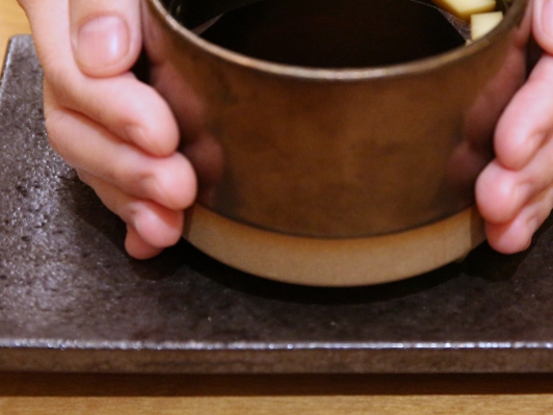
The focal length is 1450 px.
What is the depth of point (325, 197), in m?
0.423
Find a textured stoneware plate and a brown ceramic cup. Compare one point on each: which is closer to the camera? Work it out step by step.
Textured stoneware plate: pixel (449, 317), depth ≈ 45.3 cm
Brown ceramic cup: pixel (337, 113), depth ≈ 40.8 cm
Compare the depths: 40.8 < 45.3
Closer to the camera: brown ceramic cup
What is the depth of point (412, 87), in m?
0.408
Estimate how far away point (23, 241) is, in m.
0.475
